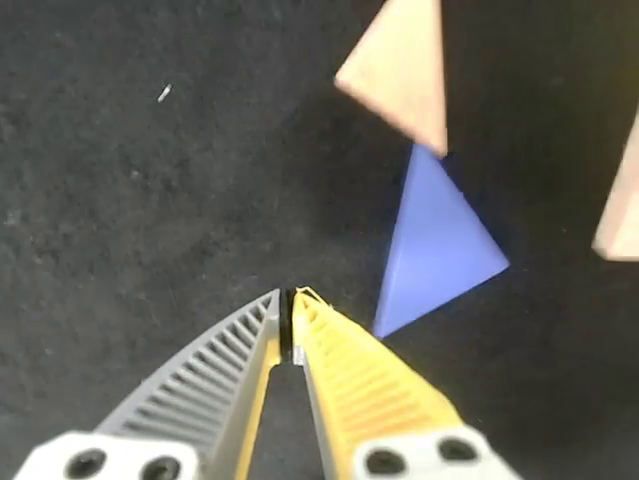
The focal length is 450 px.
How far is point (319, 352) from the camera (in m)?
0.105
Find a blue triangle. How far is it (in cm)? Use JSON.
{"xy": [444, 254], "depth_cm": 14.1}
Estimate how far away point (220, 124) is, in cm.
12.1
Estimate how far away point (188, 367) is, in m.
0.096
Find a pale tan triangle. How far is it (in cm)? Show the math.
Pixel: (391, 72)
Endpoints: (335, 81), (443, 76)
Size in the image = √((443 − 335)² + (81 − 76)²) = 108 px
Physical size ≈ 2.7 cm
Distance from the camera = focal length × physical size / size in the image = 450 × 2.7 / 108 = 11.2 cm
